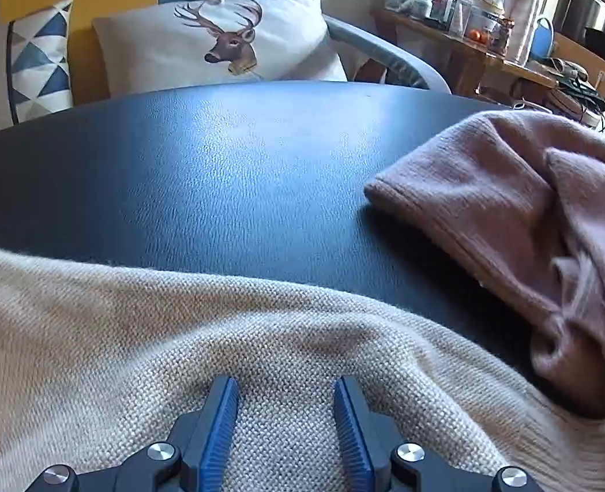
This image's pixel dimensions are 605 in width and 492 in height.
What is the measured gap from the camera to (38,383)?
0.108 meters

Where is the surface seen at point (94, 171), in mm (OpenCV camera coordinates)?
(-143, -56, 214)

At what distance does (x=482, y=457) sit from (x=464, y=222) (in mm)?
120

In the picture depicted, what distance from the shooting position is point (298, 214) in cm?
20.0

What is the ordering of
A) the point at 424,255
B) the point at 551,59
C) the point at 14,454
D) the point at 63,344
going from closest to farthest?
1. the point at 14,454
2. the point at 63,344
3. the point at 424,255
4. the point at 551,59

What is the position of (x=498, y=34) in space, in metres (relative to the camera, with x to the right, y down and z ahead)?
(0.635, -0.709, 0.877)

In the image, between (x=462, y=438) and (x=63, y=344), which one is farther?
(x=63, y=344)

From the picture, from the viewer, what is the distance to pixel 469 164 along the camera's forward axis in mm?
192

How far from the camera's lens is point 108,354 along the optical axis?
122 mm

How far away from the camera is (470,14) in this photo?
36.73 inches

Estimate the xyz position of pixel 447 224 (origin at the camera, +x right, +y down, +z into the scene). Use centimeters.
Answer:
(7.7, -1.3, 17.7)

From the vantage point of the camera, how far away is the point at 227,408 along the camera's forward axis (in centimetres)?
9.9

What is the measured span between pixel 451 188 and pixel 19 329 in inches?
9.03

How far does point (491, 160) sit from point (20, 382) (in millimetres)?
268

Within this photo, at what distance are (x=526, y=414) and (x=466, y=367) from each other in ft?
0.123

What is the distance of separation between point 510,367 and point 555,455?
4.8cm

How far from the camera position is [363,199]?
0.718 ft

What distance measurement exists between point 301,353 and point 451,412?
5.9cm

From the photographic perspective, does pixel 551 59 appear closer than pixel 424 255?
No

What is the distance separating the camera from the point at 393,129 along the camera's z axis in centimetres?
30.4

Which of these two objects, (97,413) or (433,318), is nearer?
(97,413)

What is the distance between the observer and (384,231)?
200 millimetres

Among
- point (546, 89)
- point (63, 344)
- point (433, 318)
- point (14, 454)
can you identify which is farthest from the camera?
point (546, 89)
